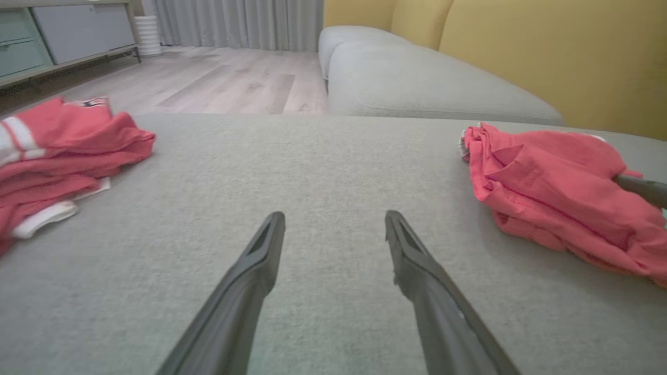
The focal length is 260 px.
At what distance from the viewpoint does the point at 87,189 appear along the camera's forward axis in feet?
0.67

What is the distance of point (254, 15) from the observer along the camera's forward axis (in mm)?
3022

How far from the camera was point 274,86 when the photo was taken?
1853mm

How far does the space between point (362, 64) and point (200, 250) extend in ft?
2.76

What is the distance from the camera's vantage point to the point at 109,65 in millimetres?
2180

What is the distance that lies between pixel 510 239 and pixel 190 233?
22.8 cm

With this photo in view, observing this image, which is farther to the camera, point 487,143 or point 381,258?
point 487,143

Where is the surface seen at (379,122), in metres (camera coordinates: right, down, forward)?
(0.063, -0.107, 0.356)

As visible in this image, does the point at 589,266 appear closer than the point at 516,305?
No

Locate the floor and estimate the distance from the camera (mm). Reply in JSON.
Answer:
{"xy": [229, 83], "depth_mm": 1877}

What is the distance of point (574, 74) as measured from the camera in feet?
2.10

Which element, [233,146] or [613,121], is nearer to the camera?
[233,146]

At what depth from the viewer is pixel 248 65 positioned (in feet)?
7.81

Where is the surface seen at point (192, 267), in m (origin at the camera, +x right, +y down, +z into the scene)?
(-0.088, 0.042, 0.155)

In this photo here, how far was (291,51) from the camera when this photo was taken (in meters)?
3.16

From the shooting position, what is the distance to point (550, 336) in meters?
0.13

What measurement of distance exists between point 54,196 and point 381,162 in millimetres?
275

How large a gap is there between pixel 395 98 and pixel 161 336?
1.942 ft
